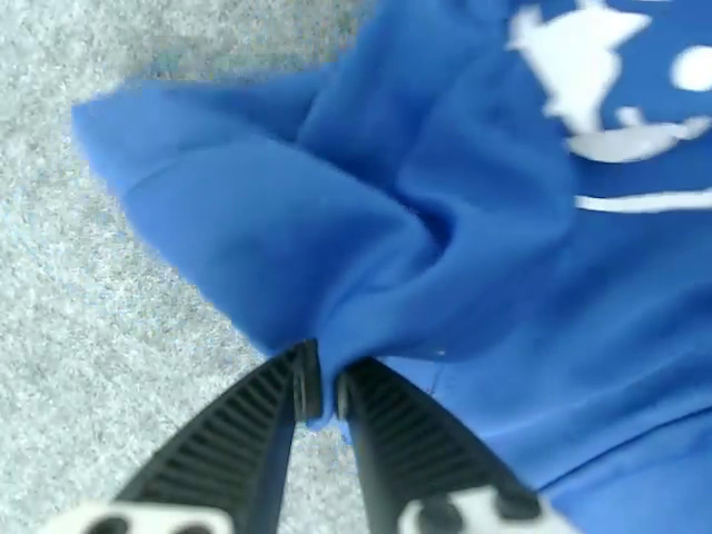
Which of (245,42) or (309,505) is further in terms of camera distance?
(309,505)

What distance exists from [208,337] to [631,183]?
0.146 meters

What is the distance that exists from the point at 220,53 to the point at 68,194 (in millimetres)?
76

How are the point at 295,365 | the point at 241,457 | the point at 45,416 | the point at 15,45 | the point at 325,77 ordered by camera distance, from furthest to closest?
the point at 45,416
the point at 15,45
the point at 325,77
the point at 295,365
the point at 241,457

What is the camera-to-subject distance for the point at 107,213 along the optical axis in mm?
181

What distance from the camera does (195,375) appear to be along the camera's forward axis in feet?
0.622

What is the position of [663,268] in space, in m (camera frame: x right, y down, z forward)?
(0.085, 0.000, 0.139)

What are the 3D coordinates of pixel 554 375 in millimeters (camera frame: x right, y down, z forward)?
(59, 31, 148)

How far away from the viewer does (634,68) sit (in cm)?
12.7

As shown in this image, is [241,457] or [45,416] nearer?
[241,457]

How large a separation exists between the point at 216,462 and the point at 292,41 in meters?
0.125

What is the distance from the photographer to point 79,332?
196 mm

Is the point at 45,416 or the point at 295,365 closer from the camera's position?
the point at 295,365

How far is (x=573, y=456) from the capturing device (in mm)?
152

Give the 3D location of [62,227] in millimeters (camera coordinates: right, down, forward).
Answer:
(-107, -15, 186)

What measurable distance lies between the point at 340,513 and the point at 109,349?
10.9 cm

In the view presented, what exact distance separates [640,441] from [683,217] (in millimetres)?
67

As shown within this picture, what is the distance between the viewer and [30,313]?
0.199 metres

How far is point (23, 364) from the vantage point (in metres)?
0.206

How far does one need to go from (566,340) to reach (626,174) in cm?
4.9

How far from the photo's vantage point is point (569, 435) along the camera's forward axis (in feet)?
0.499

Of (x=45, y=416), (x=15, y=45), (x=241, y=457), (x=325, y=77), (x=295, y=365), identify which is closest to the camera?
(x=241, y=457)

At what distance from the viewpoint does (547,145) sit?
5.31 inches
